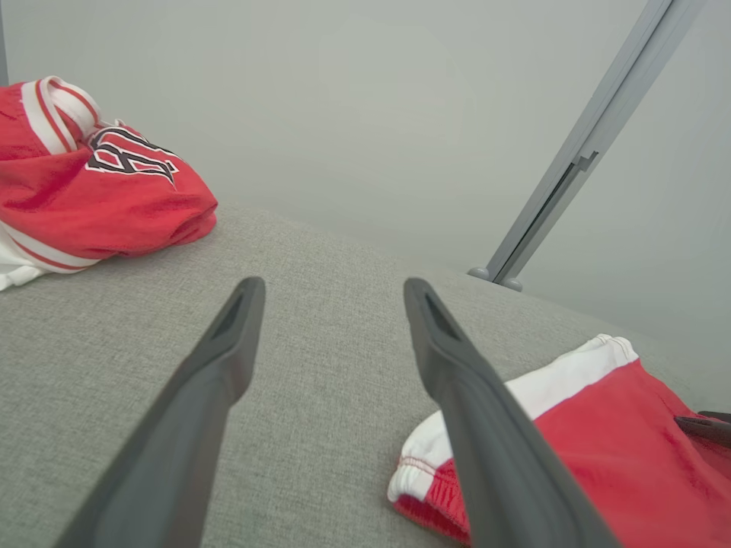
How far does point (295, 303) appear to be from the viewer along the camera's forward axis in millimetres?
279

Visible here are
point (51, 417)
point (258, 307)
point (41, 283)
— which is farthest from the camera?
point (41, 283)

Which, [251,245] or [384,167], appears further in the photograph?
[384,167]

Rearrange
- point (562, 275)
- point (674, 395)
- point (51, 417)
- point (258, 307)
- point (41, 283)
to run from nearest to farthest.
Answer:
point (258, 307)
point (51, 417)
point (41, 283)
point (674, 395)
point (562, 275)

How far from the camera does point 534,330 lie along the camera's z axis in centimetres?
35.6

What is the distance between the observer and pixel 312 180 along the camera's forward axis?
2.205 feet

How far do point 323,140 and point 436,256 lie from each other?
301 millimetres

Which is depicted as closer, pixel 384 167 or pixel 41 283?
pixel 41 283

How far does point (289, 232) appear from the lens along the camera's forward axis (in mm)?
369

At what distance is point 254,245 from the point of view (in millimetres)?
328

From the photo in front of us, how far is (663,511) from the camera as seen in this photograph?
0.683ft

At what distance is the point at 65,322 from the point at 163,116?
0.56 meters

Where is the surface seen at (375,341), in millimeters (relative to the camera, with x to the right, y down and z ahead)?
(7, 49, 273)

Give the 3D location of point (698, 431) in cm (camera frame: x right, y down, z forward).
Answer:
(24.1, 11.4, 27.1)

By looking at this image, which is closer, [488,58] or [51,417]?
[51,417]

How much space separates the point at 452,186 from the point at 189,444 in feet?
2.12

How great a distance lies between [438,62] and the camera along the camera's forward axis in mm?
554

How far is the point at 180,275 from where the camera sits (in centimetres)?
26.6

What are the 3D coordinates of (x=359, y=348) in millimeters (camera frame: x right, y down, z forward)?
(-4, 52, 261)

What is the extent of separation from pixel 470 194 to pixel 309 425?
548 mm

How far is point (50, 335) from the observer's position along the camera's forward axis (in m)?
0.20

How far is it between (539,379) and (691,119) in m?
0.56

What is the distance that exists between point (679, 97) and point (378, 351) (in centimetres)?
62.5
